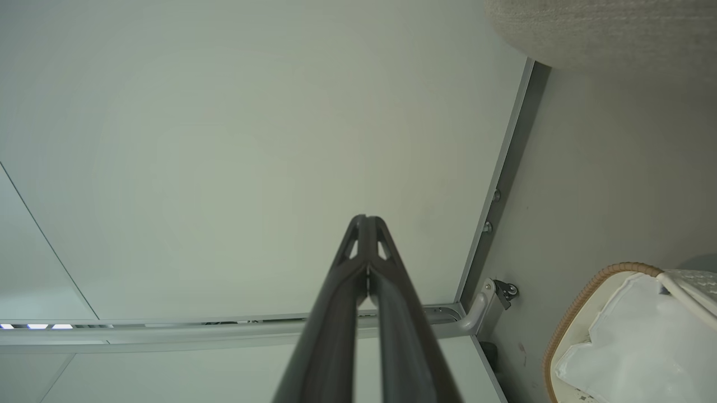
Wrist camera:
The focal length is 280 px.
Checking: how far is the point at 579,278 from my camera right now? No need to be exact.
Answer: 22in.
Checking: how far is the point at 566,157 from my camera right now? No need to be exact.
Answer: 23in.
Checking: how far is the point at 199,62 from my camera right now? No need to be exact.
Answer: 21in.
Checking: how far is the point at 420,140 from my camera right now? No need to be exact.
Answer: 26in.
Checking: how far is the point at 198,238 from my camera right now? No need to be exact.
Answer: 29in.
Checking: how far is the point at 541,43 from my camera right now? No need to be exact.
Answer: 10in.
